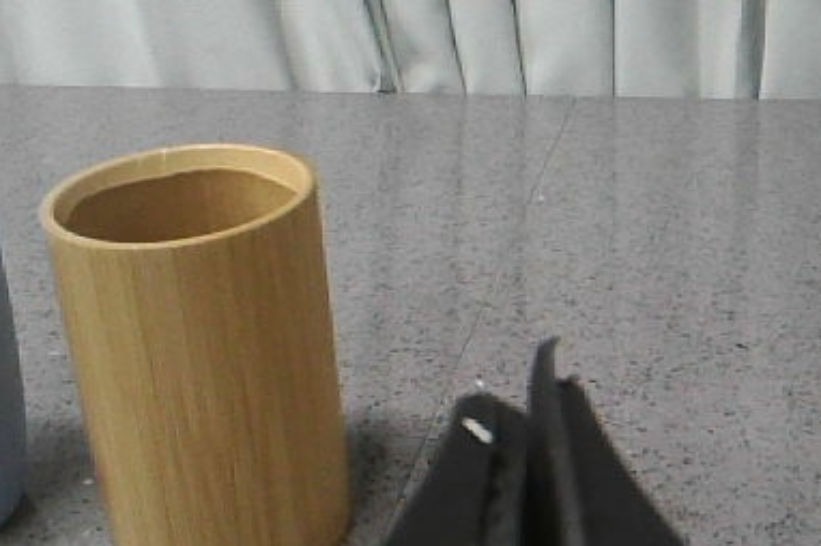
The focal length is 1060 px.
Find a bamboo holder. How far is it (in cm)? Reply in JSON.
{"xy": [188, 248], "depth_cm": 29.4}
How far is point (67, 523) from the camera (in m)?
0.383
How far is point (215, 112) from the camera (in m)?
0.817
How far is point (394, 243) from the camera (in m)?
0.588
